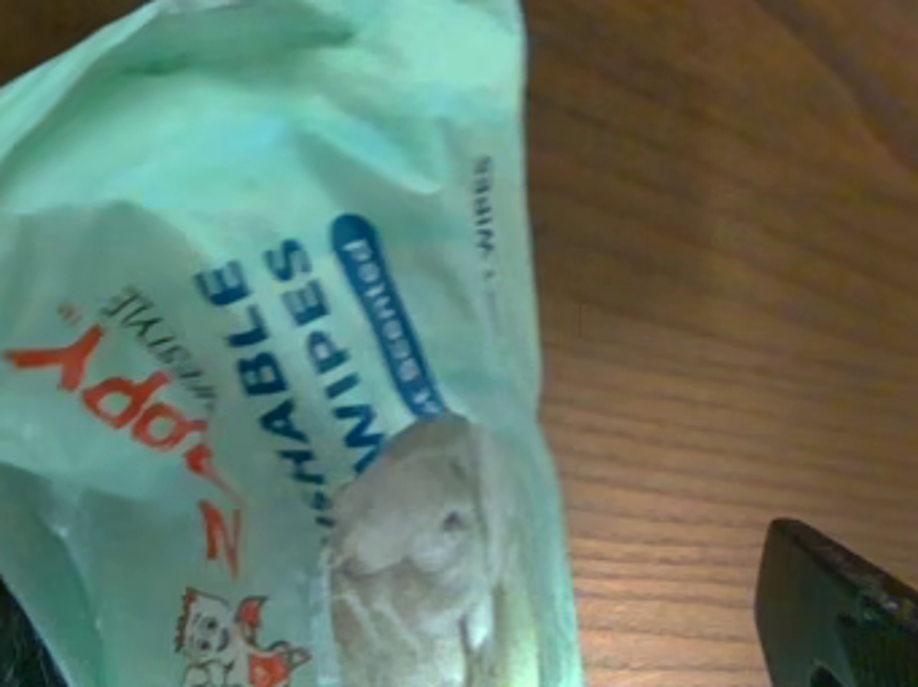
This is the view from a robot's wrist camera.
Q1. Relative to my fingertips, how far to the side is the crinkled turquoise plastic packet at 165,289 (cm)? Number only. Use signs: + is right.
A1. -1.9

